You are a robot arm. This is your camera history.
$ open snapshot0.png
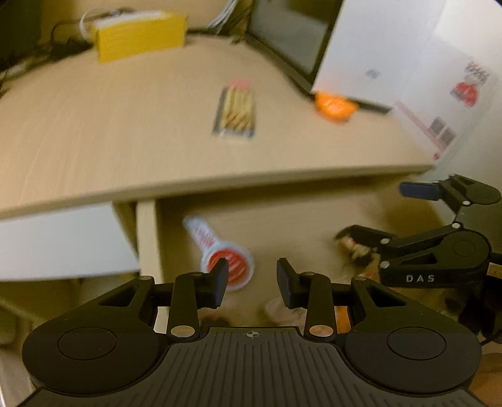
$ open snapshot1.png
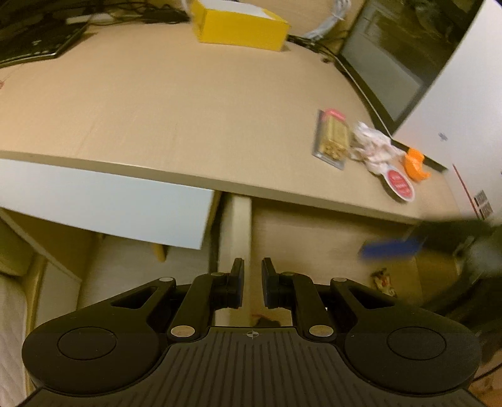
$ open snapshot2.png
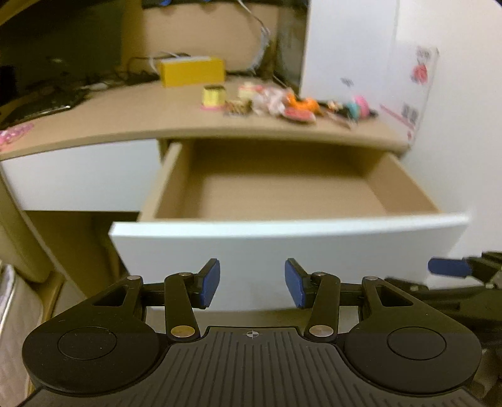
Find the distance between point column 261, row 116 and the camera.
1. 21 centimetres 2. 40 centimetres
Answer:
2
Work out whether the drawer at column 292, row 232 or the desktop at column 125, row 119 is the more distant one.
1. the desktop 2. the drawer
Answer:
1
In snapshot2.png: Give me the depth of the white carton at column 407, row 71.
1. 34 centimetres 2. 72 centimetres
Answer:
1
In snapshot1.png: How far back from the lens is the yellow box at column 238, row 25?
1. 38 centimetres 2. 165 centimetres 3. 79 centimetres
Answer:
1
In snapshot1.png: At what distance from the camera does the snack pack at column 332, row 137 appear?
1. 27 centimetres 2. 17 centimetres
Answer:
1
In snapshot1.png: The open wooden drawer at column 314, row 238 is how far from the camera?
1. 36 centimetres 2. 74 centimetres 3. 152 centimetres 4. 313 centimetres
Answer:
1
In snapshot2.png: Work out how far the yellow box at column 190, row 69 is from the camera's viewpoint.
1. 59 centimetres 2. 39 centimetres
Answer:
1
